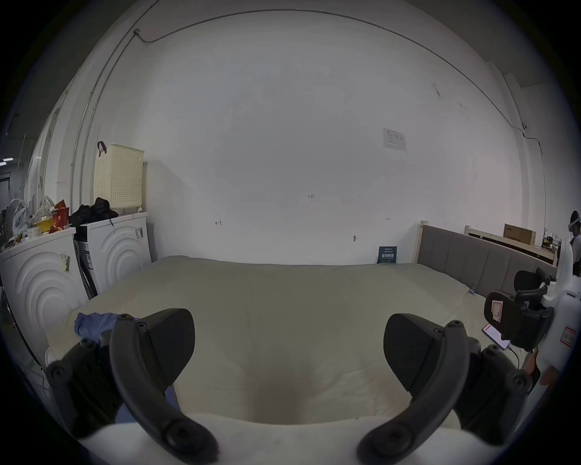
Of the two, the spot at pixel (359, 287) and the spot at pixel (169, 199), which one is farther back? The spot at pixel (169, 199)
Guess how far the spot at pixel (166, 225) is from the lens. 44.5 in
Depth-wise, the spot at pixel (299, 266) or the spot at pixel (290, 380): which comes first? The spot at pixel (290, 380)
In terms of depth, which comes first from the camera: the spot at pixel (247, 357) or the spot at pixel (264, 113)? The spot at pixel (247, 357)
